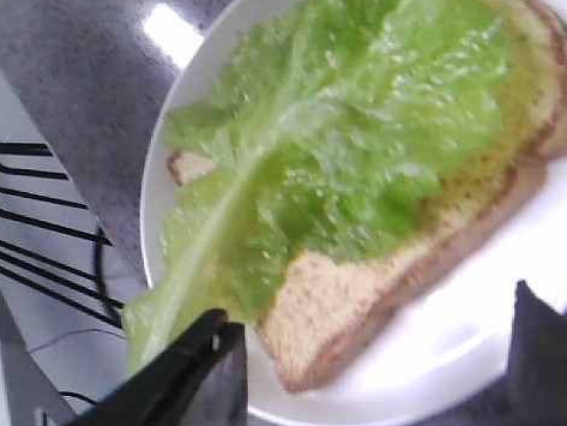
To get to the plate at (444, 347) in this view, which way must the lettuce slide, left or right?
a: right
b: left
a
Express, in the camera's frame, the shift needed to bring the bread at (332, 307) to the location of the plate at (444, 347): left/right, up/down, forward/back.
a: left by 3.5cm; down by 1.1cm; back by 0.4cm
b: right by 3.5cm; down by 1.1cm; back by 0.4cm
b
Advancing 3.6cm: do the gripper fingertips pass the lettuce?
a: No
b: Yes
a
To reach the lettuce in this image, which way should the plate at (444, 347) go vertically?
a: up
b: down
a
